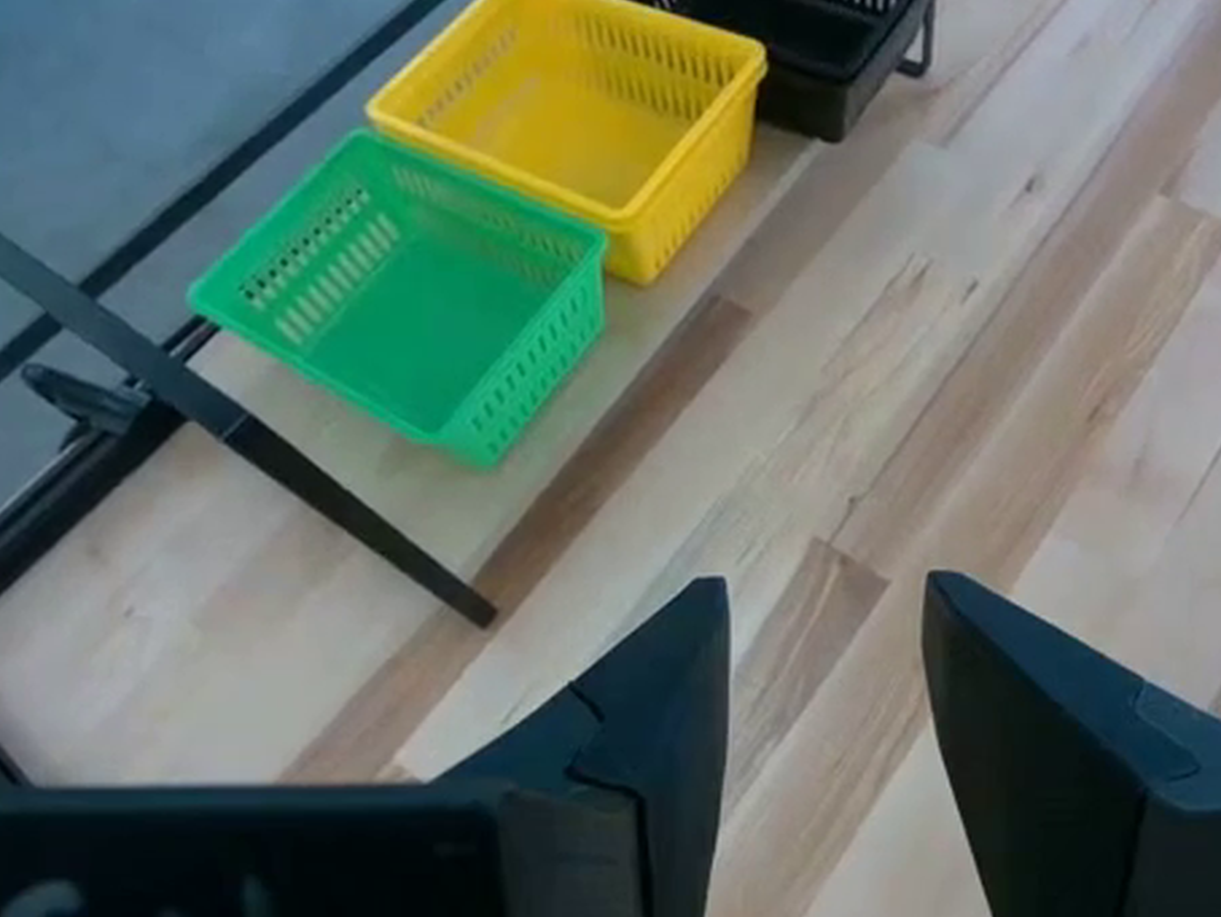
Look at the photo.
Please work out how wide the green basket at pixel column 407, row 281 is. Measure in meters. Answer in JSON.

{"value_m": 0.154}

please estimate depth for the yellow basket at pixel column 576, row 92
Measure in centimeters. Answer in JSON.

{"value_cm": 46.3}

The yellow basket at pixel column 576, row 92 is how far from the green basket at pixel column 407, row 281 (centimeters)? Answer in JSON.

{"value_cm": 13.5}

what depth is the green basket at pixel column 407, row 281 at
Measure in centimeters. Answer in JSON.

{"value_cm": 43.9}

